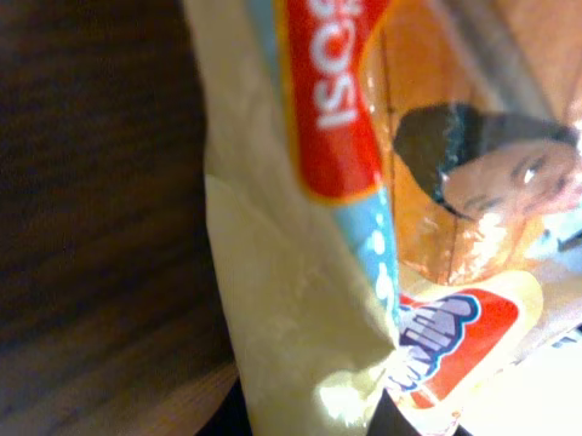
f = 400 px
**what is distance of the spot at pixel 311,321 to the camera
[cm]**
Roughly 6.9cm

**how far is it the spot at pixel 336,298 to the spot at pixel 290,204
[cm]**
Roughly 1.9cm

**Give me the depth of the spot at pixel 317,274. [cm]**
Roughly 6.8cm

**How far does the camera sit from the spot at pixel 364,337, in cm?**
Roughly 7.0cm

